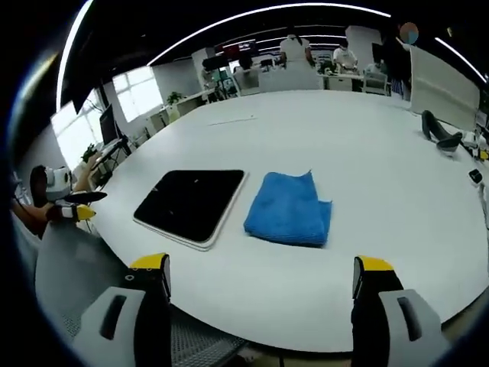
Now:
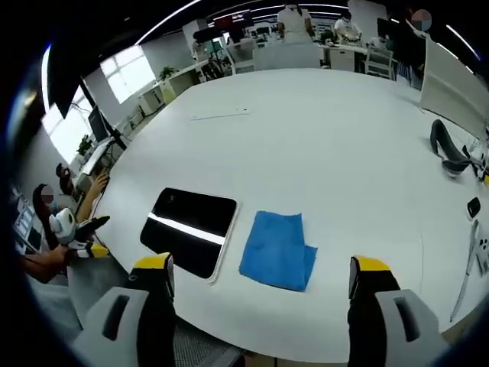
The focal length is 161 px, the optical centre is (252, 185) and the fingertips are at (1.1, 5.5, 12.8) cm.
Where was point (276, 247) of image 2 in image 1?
[288, 202]
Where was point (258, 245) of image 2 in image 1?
[267, 201]
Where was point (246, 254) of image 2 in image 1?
[253, 210]
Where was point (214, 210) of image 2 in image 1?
[219, 181]
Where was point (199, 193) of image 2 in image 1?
[205, 170]
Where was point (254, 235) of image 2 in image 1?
[263, 193]
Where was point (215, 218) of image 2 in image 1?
[219, 187]
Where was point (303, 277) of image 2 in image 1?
[323, 227]
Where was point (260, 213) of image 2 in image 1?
[270, 174]
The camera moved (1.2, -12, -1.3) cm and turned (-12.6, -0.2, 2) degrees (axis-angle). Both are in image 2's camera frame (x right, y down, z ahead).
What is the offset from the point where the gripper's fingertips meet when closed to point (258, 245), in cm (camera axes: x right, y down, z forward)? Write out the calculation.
Match in image 1: (267, 201)
Lens distortion: small
With the camera's turn undone = (267, 201) rotated by (12.6, 0.2, -2) degrees = (268, 165)
Disparity in y = 165 - 245 = -80 px
Pixels from centre = 165 - 185 = -20 px
Depth = (focal length × move down - pixels from centre × move ahead) / disparity = (161 × (-12) - (-20) × (-1.3)) / (-80) = (-1932 - 26) / (-80) = -1958 / (-80) = 24.5 cm
Right of the camera ≈ 0.9 cm
Down from the camera ≈ 9.7 cm
Offset = (right, down, depth) - fingertips = (0.9, 9.7, 24.5) - (1.1, 5.5, 12.8) = (-0.2, 4.2, 11.7) cm
Between the fingers? no
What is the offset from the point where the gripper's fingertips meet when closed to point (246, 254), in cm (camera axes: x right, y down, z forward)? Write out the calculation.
Match in image 1: (253, 210)
Lens distortion: small
With the camera's turn undone = (253, 210) rotated by (12.6, 0.2, -2) degrees = (254, 174)
Disparity in y = 174 - 254 = -80 px
Pixels from centre = 174 - 185 = -11 px
Depth = (focal length × move down - pixels from centre × move ahead) / disparity = (161 × (-12) - (-11) × (-1.3)) / (-80) = (-1932 - 14.3) / (-80) = -1946.3 / (-80) = 24.3 cm
Right of the camera ≈ -1.1 cm
Down from the camera ≈ 11.2 cm
Offset = (right, down, depth) - fingertips = (-1.1, 11.2, 24.3) - (1.1, 5.5, 12.8) = (-2.2, 5.7, 11.5) cm
Between the fingers? no
